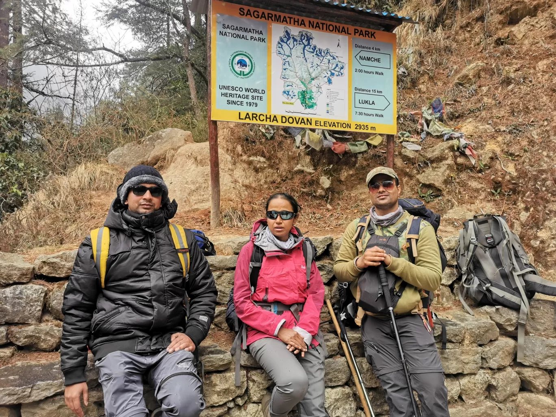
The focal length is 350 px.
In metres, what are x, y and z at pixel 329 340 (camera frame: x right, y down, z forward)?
(0.51, 1.32, 3.52)

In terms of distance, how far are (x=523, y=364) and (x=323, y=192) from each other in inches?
146

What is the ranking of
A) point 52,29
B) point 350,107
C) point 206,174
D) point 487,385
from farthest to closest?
point 52,29
point 206,174
point 350,107
point 487,385

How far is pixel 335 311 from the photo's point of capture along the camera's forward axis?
3.78m

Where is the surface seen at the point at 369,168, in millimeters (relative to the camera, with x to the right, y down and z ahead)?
(1702, -754, 6555)

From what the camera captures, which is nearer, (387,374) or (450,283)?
(387,374)

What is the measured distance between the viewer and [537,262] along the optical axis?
486 cm

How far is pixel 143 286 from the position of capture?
2586mm

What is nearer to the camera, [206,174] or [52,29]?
[206,174]

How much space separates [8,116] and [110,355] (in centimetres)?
807

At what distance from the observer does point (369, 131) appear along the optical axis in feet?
17.2

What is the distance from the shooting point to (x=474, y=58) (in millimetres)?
7855

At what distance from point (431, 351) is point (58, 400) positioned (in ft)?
9.94

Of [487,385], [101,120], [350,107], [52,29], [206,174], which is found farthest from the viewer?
[52,29]

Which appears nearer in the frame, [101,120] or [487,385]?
[487,385]

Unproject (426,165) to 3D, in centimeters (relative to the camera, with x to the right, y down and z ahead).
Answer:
(266, -77, 632)

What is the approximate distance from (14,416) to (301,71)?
477 cm

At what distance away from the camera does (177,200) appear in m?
5.90

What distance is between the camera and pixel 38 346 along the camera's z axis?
3.23 m

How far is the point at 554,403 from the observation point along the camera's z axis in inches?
148

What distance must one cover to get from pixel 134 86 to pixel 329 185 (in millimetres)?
7708

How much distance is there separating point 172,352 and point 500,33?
362 inches

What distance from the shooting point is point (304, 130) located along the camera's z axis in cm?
672
